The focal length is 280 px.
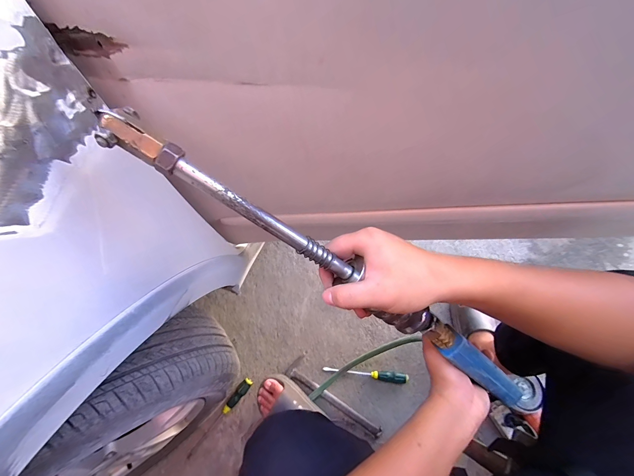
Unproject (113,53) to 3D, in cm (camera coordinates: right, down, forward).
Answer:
(-17.4, -15.8, 24.4)

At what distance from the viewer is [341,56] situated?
67.8 centimetres

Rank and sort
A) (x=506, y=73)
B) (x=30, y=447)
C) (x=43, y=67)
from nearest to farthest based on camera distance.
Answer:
(x=43, y=67), (x=30, y=447), (x=506, y=73)

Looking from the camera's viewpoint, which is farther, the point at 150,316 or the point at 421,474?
the point at 150,316

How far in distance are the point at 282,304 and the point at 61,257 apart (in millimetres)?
748

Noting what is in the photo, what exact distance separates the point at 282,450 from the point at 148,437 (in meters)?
0.353

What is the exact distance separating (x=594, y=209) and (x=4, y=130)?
723 millimetres

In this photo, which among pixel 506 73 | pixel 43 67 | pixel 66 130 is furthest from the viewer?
pixel 506 73

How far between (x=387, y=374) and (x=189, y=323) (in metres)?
0.583

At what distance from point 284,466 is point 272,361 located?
0.520 m

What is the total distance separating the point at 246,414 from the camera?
2.694ft

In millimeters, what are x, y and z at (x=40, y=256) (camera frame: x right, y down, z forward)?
(-249, 17, 256)

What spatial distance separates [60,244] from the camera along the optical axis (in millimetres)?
267

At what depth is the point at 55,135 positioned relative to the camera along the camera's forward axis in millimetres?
236

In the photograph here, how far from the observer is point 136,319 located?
1.173 feet

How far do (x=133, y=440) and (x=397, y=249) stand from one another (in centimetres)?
62.4

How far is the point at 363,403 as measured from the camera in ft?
2.703

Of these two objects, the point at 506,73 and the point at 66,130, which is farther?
the point at 506,73

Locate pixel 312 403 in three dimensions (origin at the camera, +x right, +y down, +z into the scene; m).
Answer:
(-0.013, 0.459, 0.792)

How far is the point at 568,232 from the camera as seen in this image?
0.590 metres

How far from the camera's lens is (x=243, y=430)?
0.812 metres

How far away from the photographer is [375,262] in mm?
261
